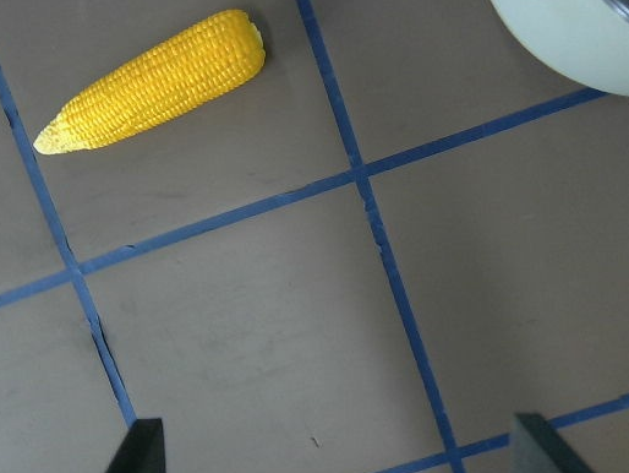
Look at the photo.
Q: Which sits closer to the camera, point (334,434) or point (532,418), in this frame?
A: Point (532,418).
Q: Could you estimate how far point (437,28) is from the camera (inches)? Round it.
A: 16 inches.
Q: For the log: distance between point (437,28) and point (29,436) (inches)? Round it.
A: 18 inches.
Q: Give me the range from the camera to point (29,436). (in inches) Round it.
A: 18 inches.
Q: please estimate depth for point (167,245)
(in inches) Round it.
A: 17 inches.
